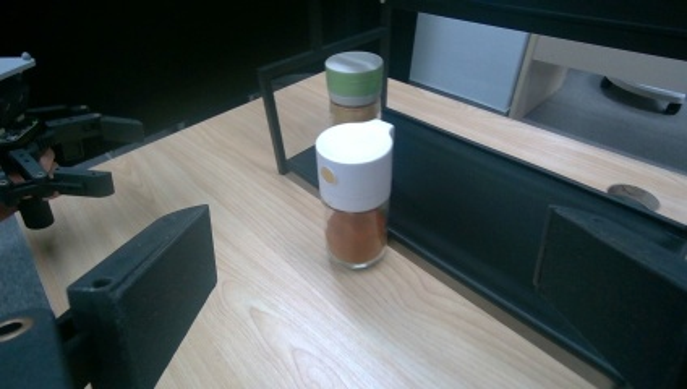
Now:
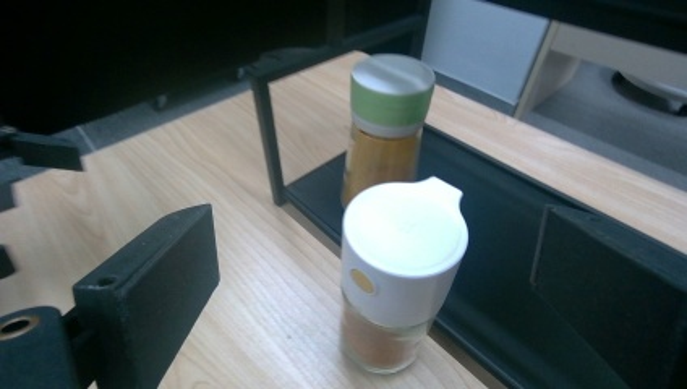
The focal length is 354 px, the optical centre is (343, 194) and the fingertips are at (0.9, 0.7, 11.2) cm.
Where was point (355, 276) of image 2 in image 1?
[323, 172]
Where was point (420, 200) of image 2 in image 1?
[366, 130]
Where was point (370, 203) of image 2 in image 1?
[333, 133]
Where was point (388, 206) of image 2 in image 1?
[345, 134]
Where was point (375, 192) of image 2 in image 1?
[336, 128]
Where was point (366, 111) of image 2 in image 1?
[337, 87]
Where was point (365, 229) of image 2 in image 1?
[329, 144]
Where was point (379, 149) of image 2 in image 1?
[350, 116]
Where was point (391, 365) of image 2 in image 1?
[361, 259]
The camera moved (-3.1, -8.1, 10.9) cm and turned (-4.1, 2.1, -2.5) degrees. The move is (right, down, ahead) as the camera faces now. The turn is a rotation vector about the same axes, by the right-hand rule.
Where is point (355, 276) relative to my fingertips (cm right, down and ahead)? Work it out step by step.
Same point in image 1: (323, 172)
Lens distortion: small
Without the rotation = (323, 172) rotated by (4.1, -2.1, 2.5) degrees = (311, 145)
Parallax in y = 145 − 276 = -131 px
Pixels from centre = 145 − 194 = -49 px
Depth = (focal length × move down − pixels from centre × move ahead) ÷ parallax = (354 × (-8.1) − (-49) × 10.9) ÷ (-131) = (-2867.4 − (-534.1)) ÷ (-131) = -2333.3 ÷ (-131) = 17.8 cm
Right of the camera = (x − centre x) × depth ÷ focal length = (355 − 343) × 17.8 ÷ 354 = 0.6 cm
Down from the camera = (y − centre y) × depth ÷ focal length = (276 − 194) × 17.8 ÷ 354 = 4.1 cm
Offset = (right, down, depth) − fingertips = (0.6, 4.1, 17.8) − (0.9, 0.7, 11.2) = (-0.3, 3.4, 6.6) cm
Between the fingers? no
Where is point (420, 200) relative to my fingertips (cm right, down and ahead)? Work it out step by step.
Same point in image 1: (366, 130)
Lens distortion: small
Without the rotation = (366, 130) rotated by (4.1, -2.1, 2.5) degrees = (357, 104)
Parallax in y = 104 − 200 = -96 px
Pixels from centre = 104 − 194 = -90 px
Depth = (focal length × move down − pixels from centre × move ahead) ÷ parallax = (354 × (-8.1) − (-90) × 10.9) ÷ (-96) = (-2867.4 − (-981)) ÷ (-96) = -1886.4 ÷ (-96) = 19.7 cm
Right of the camera = (x − centre x) × depth ÷ focal length = (420 − 343) × 19.7 ÷ 354 = 4.3 cm
Down from the camera = (y − centre y) × depth ÷ focal length = (200 − 194) × 19.7 ÷ 354 = 0.3 cm
Offset = (right, down, depth) − fingertips = (4.3, 0.3, 19.7) − (0.9, 0.7, 11.2) = (3.4, -0.4, 8.5) cm
Between the fingers? no
